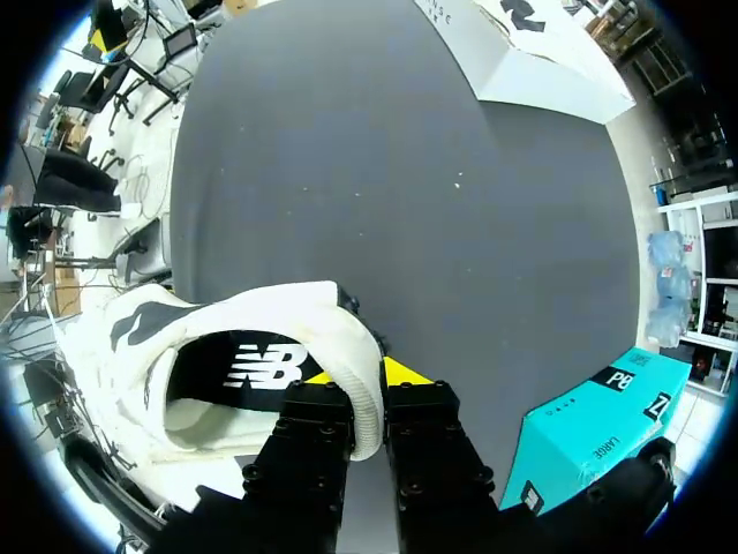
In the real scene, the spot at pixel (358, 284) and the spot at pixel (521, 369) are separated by 215 mm, point to point.
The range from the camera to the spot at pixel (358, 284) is 230 mm.
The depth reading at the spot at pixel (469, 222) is 227 mm.
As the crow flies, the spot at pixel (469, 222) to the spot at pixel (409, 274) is 81 mm.
